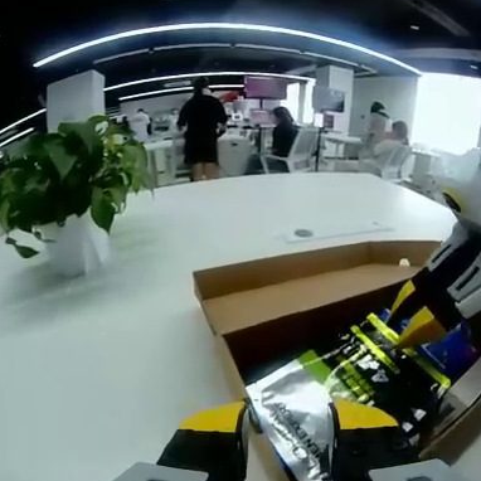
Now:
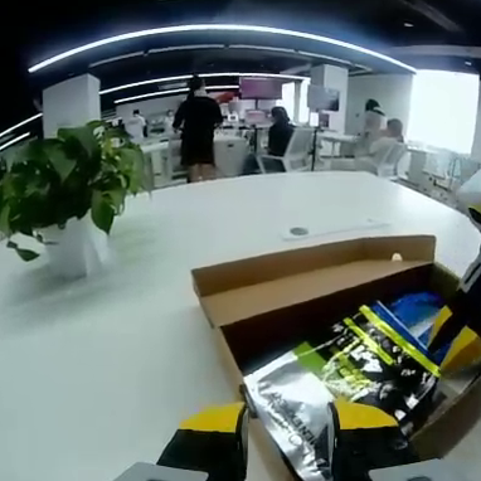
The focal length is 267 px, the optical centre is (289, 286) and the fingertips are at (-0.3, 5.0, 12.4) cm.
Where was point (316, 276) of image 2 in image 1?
[323, 280]
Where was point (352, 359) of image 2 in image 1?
[359, 369]
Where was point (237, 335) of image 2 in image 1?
[240, 343]
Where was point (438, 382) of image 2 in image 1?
[447, 393]
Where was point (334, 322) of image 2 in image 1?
[340, 330]
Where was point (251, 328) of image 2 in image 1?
[255, 335]
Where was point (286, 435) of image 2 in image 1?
[290, 447]
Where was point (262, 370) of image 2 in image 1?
[266, 380]
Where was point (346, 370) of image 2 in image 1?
[353, 381]
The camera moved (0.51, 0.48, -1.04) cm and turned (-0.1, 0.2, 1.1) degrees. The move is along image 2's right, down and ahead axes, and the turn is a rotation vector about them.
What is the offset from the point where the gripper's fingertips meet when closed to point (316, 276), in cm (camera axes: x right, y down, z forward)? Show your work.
Same point in image 1: (323, 280)
Lens distortion: small
With the camera's turn undone = (323, 280) rotated by (0.1, -0.2, -1.1) degrees = (322, 279)
Disparity in x = 322 - 316 = 6 px, too small to triangulate
Depth by eye: about 36.3 cm
Right of the camera = (x - centre x) * depth / focal length = (316 - 289) * 36.3 / 267 = 3.7 cm
Down from the camera = (y - centre y) * depth / focal length = (276 - 286) * 36.3 / 267 = -1.4 cm
Offset = (right, down, depth) - fingertips = (3.7, -1.4, 36.3) - (-0.3, 5.0, 12.4) = (4.0, -6.4, 23.9) cm
If I closed now, would that point be between the fingertips? no
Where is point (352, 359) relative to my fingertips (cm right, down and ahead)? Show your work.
Same point in image 1: (359, 369)
Lens distortion: small
With the camera's turn undone = (359, 369) rotated by (0.1, -0.2, -1.1) degrees = (360, 367)
Disparity in x = 360 - 352 = 8 px, too small to triangulate
Depth by eye: about 24.0 cm
Right of the camera: about 6.0 cm
Down from the camera: about 6.9 cm
Offset = (right, down, depth) - fingertips = (6.0, 6.9, 24.0) - (-0.3, 5.0, 12.4) = (6.3, 1.9, 11.6) cm
If I closed now, would that point be between the fingertips? no
